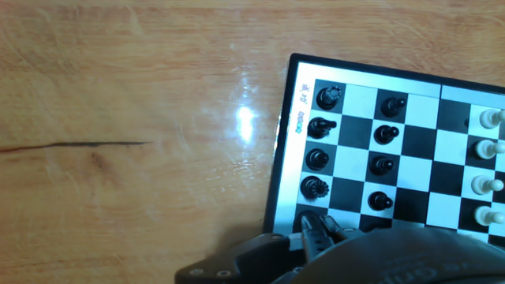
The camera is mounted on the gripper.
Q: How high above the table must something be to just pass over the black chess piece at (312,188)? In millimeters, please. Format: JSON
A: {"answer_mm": 22}
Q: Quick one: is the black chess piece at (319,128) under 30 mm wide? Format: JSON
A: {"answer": true}
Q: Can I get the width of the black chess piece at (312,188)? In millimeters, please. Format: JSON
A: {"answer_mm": 19}
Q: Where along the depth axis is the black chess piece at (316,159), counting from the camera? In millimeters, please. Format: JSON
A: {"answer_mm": 240}
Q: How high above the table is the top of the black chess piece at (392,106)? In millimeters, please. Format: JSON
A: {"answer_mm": 29}
